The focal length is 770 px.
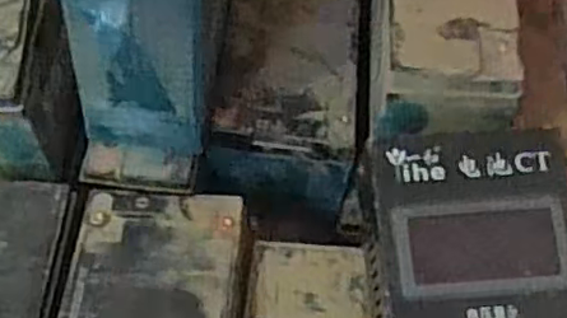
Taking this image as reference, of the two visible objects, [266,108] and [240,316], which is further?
[266,108]

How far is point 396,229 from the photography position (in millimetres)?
356

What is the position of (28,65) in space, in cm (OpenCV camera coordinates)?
(-15.7, -5.8, 47.4)

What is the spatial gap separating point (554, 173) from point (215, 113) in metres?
0.224

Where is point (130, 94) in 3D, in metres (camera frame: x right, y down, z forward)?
(-0.091, -0.038, 0.457)

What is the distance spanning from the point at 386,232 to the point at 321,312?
10.7cm

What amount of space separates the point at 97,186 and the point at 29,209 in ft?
0.148

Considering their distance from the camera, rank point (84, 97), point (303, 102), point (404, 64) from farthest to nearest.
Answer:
point (303, 102) → point (84, 97) → point (404, 64)

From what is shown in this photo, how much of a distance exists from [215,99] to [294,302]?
14.6 cm

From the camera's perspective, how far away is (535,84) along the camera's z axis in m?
0.499

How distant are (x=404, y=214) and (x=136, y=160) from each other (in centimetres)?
21.2

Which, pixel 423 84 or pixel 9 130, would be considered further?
pixel 9 130

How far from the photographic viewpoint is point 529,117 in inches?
18.87

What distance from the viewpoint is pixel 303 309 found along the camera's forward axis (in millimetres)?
446

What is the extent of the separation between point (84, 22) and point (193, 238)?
0.137 metres

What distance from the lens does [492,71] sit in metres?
0.412

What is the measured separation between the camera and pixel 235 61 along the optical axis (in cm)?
52.9

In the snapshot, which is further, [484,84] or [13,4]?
[13,4]

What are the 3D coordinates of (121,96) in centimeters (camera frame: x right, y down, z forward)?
(-9.7, -3.8, 46.0)

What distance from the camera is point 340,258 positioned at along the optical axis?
0.463 metres

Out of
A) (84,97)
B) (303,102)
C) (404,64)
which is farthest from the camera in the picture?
(303,102)

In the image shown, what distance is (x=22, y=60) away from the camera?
468mm

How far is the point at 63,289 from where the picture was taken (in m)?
0.430
